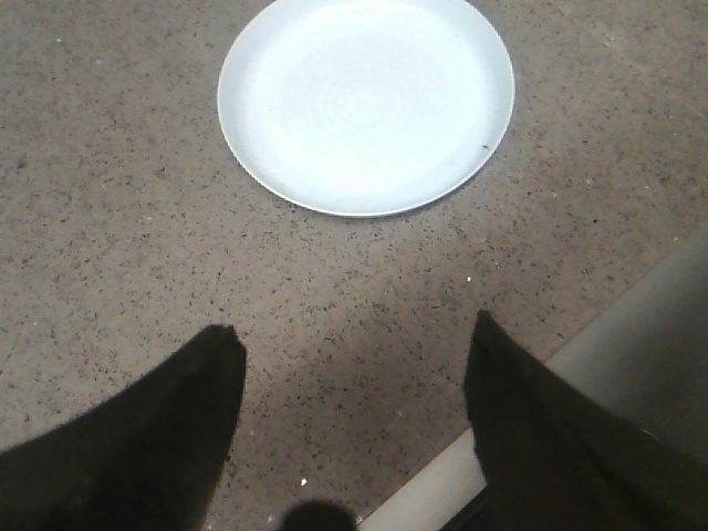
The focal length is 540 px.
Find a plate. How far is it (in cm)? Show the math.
Position in the image: (362, 107)
Edge pixels: (218, 108), (511, 108)
Apparent size = 511 - 218 = 293 px
Real size ~ 18.0 cm
Depth = focal length * real size / apparent size = 540 * 18.0 / 293 = 33.2 cm
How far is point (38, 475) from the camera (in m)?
0.065
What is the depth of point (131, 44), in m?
0.389
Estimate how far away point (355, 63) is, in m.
0.364
